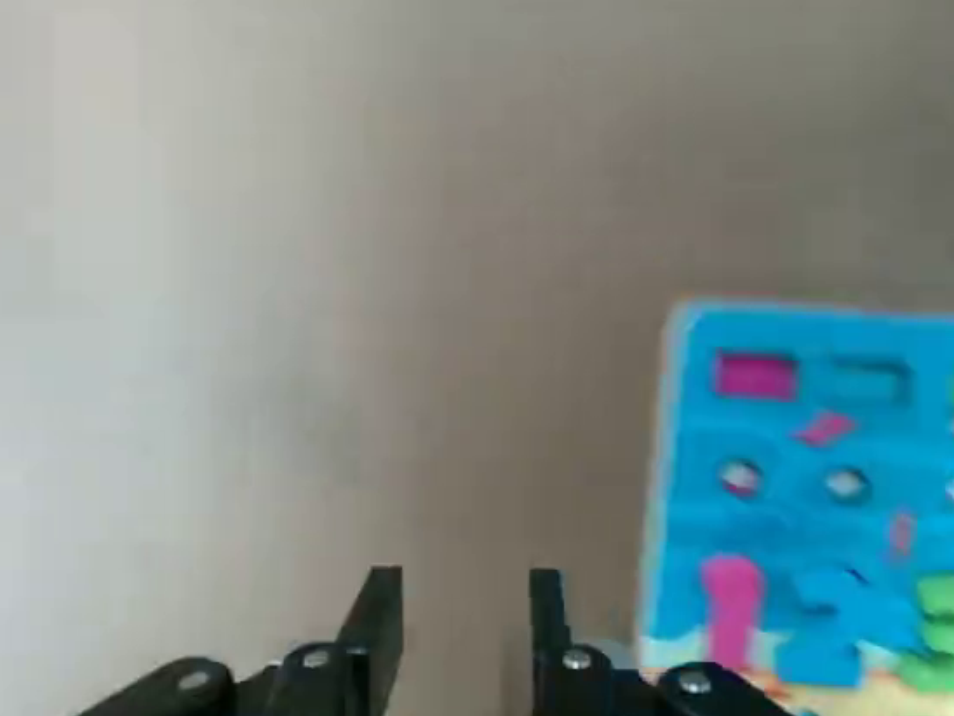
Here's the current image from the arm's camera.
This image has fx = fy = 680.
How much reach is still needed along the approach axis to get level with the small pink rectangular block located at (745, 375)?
Roughly 0.052m ahead of the tips.
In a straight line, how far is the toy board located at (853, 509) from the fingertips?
Looks like 0.126m.
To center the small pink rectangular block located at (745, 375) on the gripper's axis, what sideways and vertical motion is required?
0.080m right and 0.047m up.
